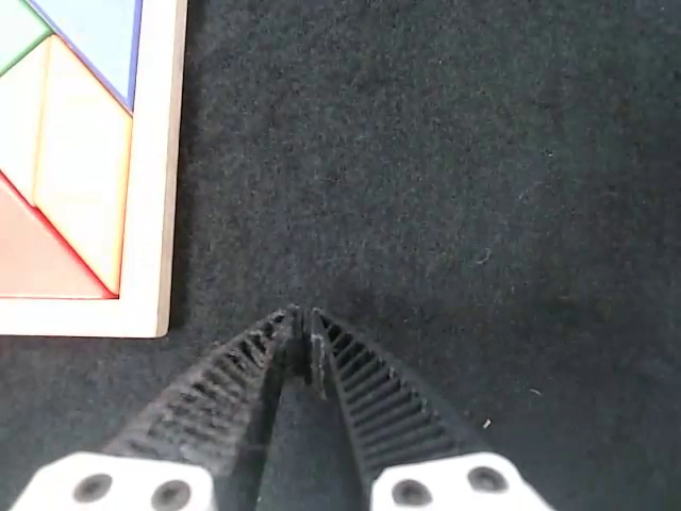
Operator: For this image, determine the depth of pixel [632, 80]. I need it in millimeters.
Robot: 155 mm
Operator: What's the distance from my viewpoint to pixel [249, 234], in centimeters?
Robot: 15.5 cm
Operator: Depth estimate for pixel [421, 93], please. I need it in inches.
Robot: 6.2 in
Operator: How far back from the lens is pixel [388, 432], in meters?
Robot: 0.088 m
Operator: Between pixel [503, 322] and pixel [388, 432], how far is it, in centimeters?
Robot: 7.6 cm
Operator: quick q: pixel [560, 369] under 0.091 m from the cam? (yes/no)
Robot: no
